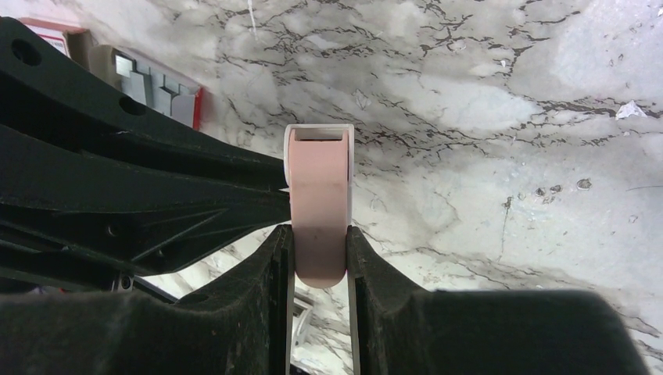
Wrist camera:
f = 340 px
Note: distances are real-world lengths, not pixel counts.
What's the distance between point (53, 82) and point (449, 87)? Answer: Roughly 0.163 meters
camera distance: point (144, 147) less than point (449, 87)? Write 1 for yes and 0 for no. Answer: 1
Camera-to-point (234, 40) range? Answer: Roughly 0.205 meters
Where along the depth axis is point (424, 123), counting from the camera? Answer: Roughly 0.184 meters
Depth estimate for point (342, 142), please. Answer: Roughly 0.127 meters
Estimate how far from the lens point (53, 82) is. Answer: Roughly 0.109 meters
